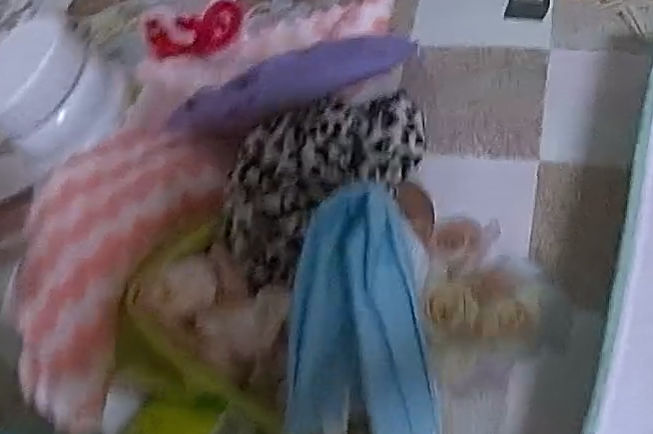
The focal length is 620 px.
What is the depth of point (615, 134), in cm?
23.9
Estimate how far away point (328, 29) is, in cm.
27.8
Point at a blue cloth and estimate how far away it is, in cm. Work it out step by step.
Pixel: (363, 324)
Endpoints: (287, 343), (425, 337)
Apparent size = sqrt((425 - 287)**2 + (343 - 337)**2) = 138 px
Real size ~ 4.1 cm
Distance from the camera = focal length * real size / apparent size = 620 * 4.1 / 138 = 18.4 cm
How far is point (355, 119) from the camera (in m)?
0.228
